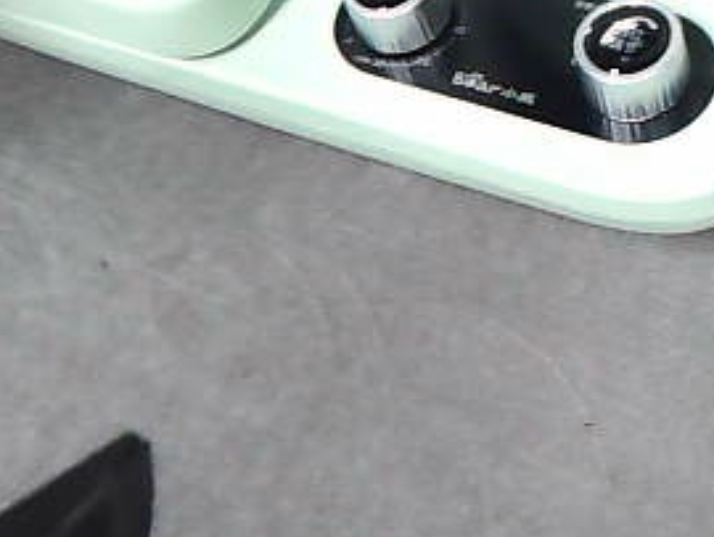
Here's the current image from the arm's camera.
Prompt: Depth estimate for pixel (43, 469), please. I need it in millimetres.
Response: About 434 millimetres.

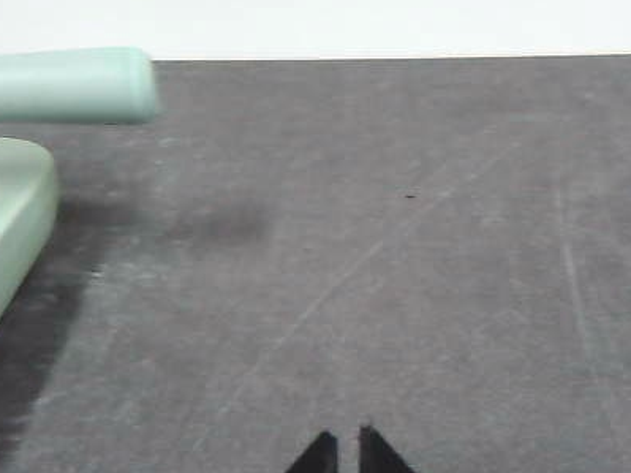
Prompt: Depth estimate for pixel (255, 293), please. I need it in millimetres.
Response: About 365 millimetres.

